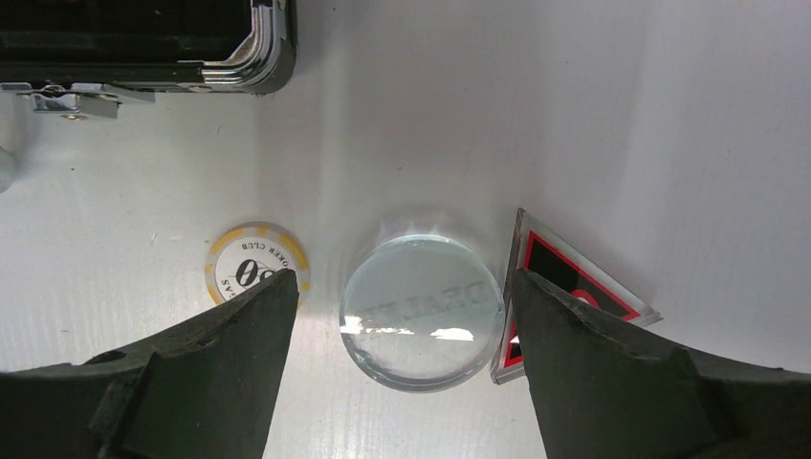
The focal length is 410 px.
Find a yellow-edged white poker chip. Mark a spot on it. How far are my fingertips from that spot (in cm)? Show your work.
Where the fingertips would meet: at (404, 276), depth ≈ 14.9 cm
Yellow-edged white poker chip: at (257, 249), depth ≈ 15.8 cm
Forward = object depth − fingertip depth = 15.8 − 14.9 = 0.9 cm
Right of the fingertips ≈ -5.6 cm
Down from the fingertips ≈ -0.9 cm
Straight-line distance = √(forward² + right² + down²) = √(0.9² + (-5.6)² + (-0.9)²) = 5.7 cm
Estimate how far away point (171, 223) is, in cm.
15.5
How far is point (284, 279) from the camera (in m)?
0.132
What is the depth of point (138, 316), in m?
0.163
